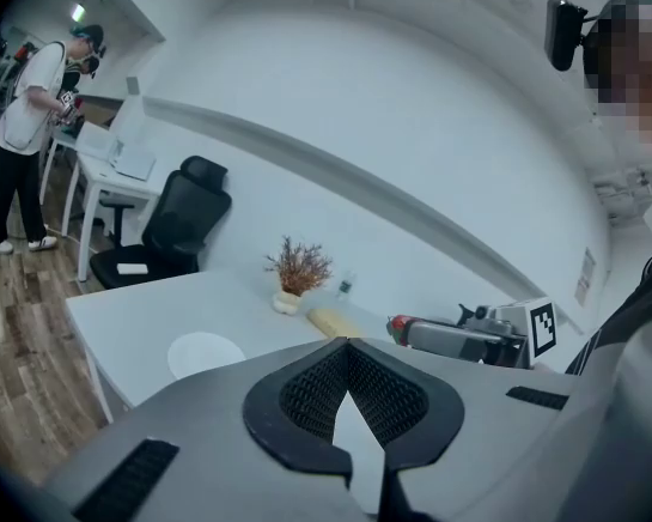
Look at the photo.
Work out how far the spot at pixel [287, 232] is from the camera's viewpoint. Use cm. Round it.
111 cm
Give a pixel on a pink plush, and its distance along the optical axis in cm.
I can't answer that: there isn't a pink plush in the photo.
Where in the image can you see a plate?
[207, 357]
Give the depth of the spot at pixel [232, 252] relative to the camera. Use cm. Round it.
116 cm
